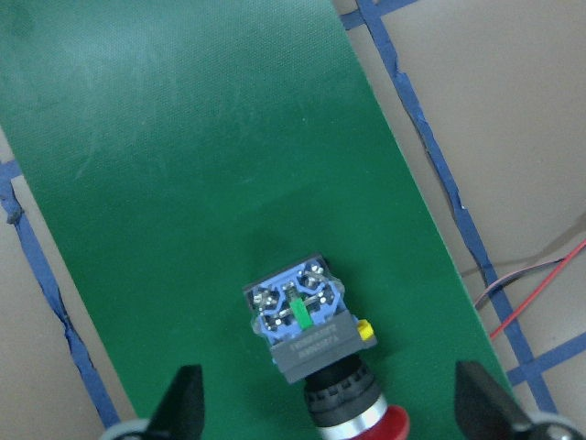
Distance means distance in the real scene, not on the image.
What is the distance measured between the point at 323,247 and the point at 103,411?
17.5 centimetres

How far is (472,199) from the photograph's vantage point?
0.256 m

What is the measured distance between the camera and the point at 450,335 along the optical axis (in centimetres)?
18.3

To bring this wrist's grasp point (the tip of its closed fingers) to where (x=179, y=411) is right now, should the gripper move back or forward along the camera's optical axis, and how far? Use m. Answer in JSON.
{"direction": "back", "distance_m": 0.043}

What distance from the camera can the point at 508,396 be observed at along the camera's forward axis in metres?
0.121

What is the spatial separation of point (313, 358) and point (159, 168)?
3.97 inches

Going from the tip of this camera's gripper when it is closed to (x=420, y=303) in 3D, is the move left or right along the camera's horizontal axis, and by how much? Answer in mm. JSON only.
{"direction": "right", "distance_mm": 42}

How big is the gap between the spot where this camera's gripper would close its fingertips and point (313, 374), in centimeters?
0.5

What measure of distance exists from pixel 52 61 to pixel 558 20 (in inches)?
11.12

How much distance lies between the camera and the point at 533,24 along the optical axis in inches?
10.20

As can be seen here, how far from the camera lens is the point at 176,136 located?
0.599 ft

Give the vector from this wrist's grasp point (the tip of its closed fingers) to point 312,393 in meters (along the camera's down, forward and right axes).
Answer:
(0.008, 0.002, -0.005)

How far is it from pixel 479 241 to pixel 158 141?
190 millimetres

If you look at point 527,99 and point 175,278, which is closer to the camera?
point 175,278

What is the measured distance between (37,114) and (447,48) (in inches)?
8.79

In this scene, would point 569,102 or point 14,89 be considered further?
point 569,102

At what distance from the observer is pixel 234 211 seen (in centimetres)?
18.3

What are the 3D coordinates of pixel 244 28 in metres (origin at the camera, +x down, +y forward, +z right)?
(-0.083, 0.184, -0.022)

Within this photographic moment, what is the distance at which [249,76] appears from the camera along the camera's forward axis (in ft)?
0.603

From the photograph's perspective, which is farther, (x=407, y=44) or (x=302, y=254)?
(x=407, y=44)

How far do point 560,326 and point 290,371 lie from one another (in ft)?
0.630

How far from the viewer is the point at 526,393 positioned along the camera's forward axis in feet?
0.840

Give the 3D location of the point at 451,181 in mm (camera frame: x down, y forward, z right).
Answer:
(-23, 256, 94)

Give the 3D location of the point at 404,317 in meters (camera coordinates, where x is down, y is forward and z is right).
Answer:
(0.042, 0.183, 0.047)

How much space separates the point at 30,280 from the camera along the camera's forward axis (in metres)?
0.252
